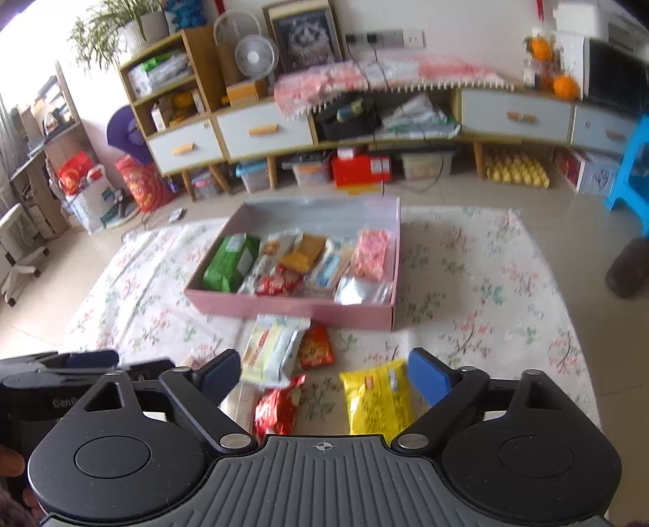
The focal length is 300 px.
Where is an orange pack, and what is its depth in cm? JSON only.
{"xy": [316, 346], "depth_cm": 30.3}
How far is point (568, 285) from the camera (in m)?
0.640
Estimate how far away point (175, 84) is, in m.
0.896
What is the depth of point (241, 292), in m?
0.350
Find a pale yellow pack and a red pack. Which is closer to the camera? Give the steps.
Pale yellow pack: pixel (271, 348), depth ≈ 29.0 cm
Red pack: pixel (278, 407), depth ≈ 24.1 cm
Compare the depths: 24.1 < 29.0
Answer: red pack
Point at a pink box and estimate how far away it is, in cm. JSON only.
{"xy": [292, 310], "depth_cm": 31.8}
